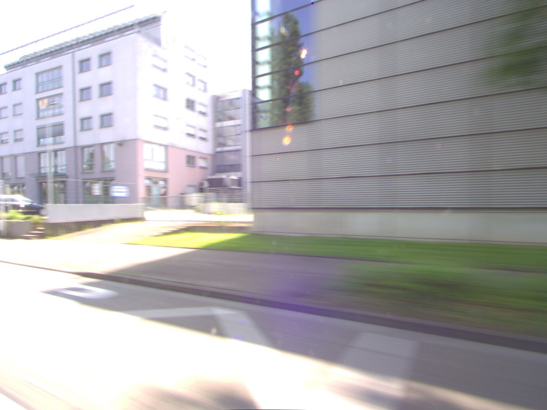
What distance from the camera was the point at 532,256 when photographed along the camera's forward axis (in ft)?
27.0

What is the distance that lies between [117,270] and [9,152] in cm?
4439

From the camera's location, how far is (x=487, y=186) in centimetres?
1051

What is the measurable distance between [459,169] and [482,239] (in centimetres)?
220

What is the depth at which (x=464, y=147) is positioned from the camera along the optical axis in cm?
1079

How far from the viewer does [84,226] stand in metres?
17.7

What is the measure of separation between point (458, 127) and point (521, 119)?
1591 mm

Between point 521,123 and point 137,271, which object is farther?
point 521,123

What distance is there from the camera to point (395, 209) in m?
11.8

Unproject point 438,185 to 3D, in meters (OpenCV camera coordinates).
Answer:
(5.35, -0.62, 11.14)

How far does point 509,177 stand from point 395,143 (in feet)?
11.3

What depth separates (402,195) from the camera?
38.3 feet

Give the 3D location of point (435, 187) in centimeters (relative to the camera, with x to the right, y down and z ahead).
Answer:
(529, -54, 1121)

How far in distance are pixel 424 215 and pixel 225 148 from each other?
33420 millimetres

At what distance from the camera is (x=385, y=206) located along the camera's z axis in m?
12.0

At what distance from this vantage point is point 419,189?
37.6 ft

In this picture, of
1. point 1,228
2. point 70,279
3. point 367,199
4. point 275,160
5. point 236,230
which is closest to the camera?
point 70,279

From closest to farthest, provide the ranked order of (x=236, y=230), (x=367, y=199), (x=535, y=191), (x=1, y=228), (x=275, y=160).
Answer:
(x=535, y=191)
(x=367, y=199)
(x=275, y=160)
(x=236, y=230)
(x=1, y=228)

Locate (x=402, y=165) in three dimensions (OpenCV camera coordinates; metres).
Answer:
(4.43, -1.31, 11.71)

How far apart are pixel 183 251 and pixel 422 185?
26.8 ft

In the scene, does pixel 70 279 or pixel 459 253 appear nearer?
pixel 70 279

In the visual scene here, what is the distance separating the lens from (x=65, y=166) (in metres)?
36.1

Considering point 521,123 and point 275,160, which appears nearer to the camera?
point 521,123
